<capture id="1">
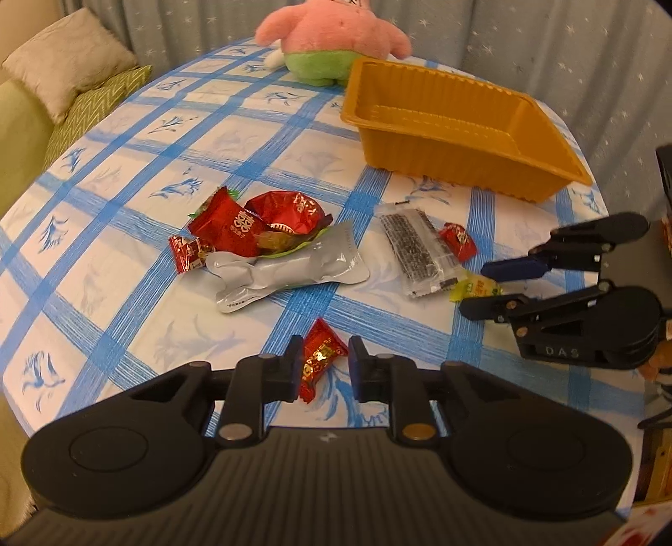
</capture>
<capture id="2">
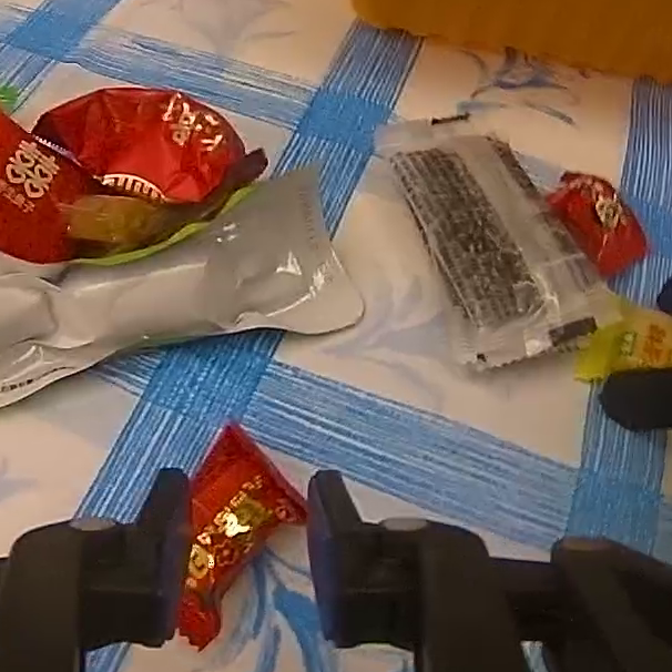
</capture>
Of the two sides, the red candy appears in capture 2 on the right.
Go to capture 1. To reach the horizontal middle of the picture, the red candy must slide left.
